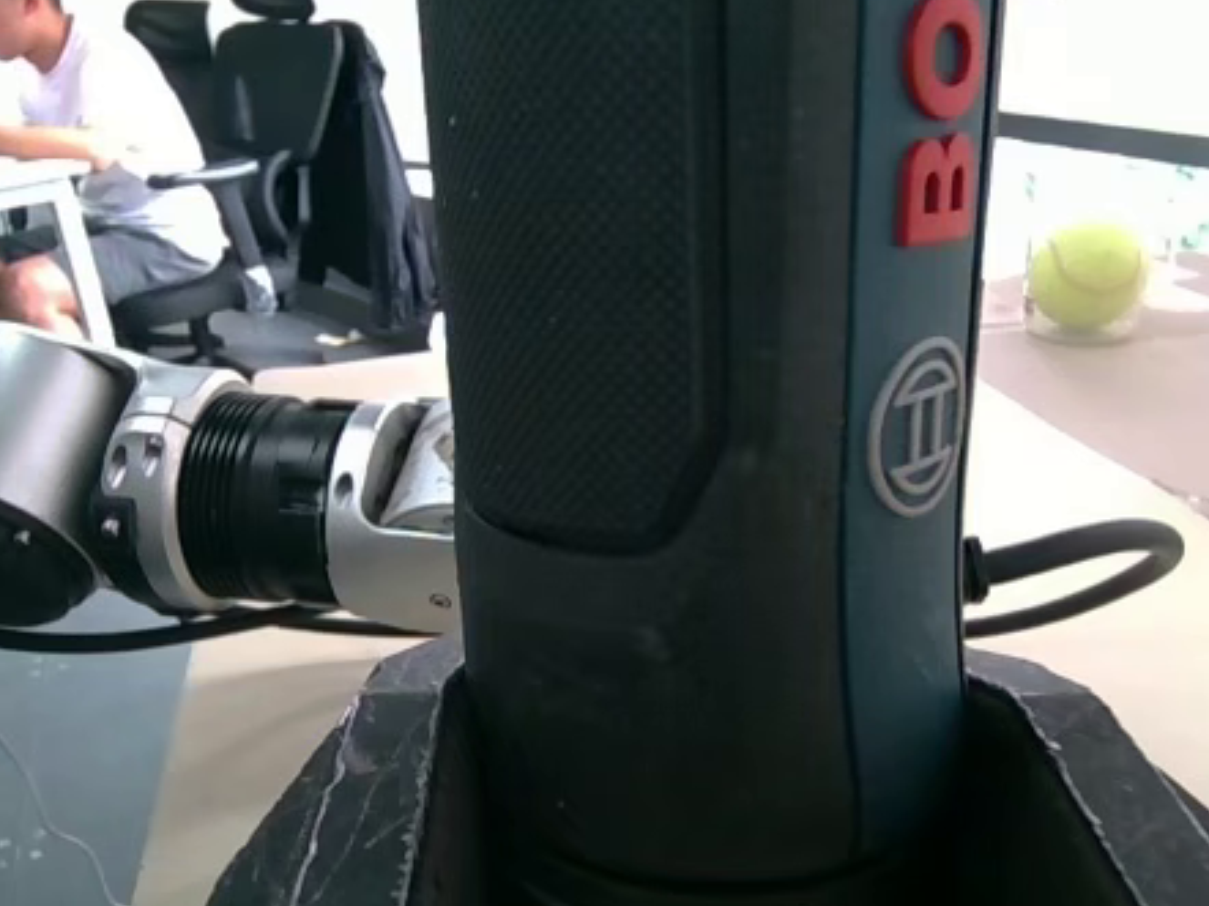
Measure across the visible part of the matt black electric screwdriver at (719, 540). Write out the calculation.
True size ~ 3.4 cm
Edges: (460, 540), (958, 540)
Apparent size = 958 - 460 = 498 px
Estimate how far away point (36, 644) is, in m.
0.286
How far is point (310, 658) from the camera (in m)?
0.366
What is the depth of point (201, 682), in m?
0.354
